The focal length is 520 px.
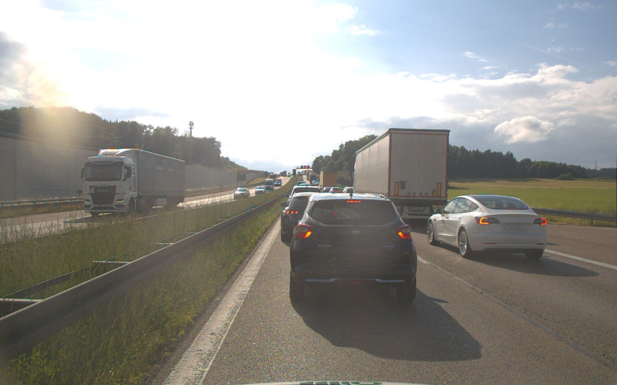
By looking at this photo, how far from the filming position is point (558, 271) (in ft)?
33.3

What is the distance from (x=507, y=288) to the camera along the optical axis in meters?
8.25

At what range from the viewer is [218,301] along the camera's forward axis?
7.27m

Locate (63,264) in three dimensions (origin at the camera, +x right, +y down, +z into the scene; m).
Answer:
(-2.90, 0.83, 6.01)

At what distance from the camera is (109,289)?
16.1 ft

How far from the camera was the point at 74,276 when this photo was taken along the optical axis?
5309mm

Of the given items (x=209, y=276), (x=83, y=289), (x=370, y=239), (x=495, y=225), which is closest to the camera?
(x=83, y=289)

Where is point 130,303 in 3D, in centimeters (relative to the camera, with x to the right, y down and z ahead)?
(-194, 115, 551)

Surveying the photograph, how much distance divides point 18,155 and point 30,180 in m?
2.90

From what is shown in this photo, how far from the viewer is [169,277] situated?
6.62 m

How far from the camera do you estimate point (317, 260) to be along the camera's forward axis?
666 centimetres

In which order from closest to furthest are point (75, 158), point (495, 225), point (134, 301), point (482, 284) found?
1. point (134, 301)
2. point (482, 284)
3. point (495, 225)
4. point (75, 158)

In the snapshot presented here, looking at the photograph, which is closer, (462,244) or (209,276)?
(209,276)

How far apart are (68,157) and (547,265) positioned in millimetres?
54284

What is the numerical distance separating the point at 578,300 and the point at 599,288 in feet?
3.90

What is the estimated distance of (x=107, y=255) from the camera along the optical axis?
612 cm

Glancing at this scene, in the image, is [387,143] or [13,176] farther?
[13,176]

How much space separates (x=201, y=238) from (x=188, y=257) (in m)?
1.04

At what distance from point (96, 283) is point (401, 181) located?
17500 millimetres

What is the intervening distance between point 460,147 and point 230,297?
54.4 ft

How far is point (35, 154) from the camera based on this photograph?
159 ft

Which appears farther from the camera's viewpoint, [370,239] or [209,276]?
[209,276]

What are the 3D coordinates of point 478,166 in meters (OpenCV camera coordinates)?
(6.92, -0.89, 21.83)
